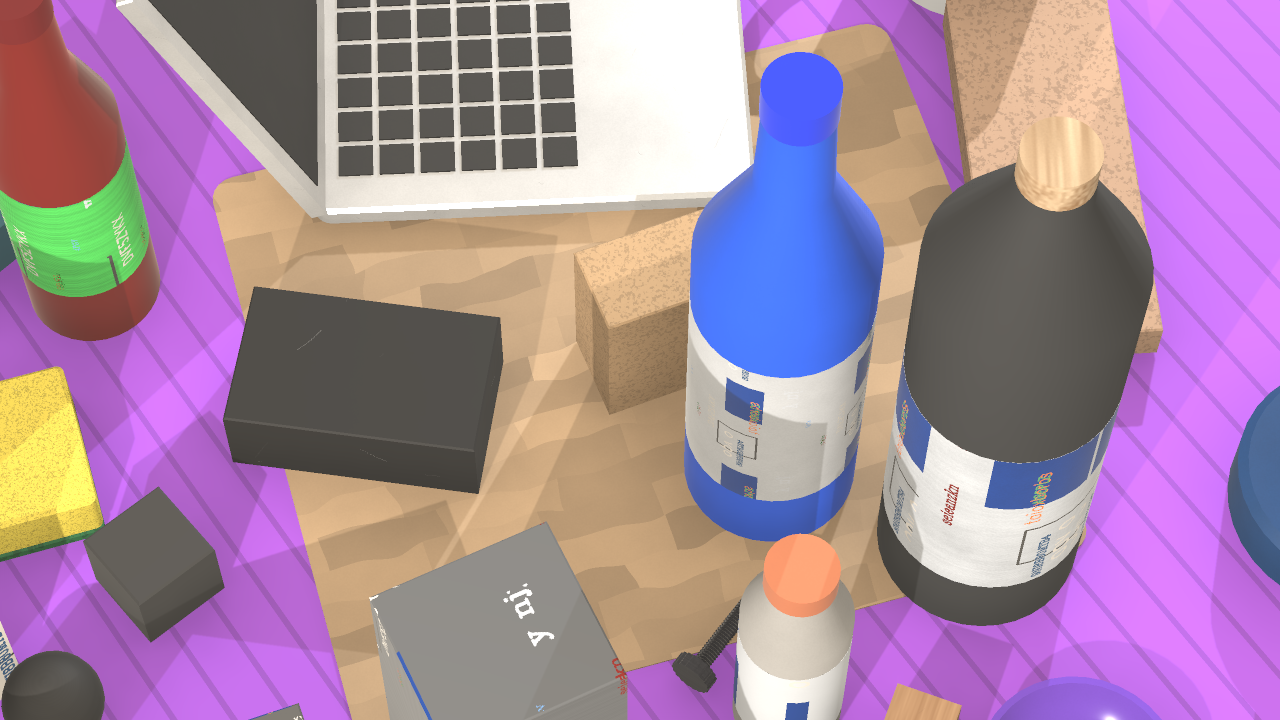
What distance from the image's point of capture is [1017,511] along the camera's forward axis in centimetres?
127.4

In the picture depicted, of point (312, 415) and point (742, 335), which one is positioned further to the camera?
point (312, 415)

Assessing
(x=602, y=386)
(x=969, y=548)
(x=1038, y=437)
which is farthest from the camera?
(x=602, y=386)

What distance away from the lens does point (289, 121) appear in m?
1.44

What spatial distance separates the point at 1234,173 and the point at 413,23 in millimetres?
394

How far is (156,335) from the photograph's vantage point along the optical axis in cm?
144.1

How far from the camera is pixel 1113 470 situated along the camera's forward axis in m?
1.41

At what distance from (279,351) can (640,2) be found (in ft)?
0.86

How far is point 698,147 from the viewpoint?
1476mm

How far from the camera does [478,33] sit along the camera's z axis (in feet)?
4.94

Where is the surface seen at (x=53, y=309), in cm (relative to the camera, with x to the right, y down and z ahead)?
(-26.3, -2.3, 142.0)

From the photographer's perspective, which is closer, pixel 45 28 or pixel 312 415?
pixel 45 28

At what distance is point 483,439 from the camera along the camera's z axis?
4.569 ft

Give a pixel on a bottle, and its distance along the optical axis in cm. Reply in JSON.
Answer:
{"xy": [1011, 379], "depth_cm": 117.9}

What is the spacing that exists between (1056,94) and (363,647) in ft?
1.36

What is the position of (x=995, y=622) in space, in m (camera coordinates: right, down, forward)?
(0.154, 0.114, 1.369)

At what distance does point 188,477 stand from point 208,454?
0.55 inches

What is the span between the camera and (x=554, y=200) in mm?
1462

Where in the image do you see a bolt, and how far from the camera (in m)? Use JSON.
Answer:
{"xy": [701, 663], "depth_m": 1.343}
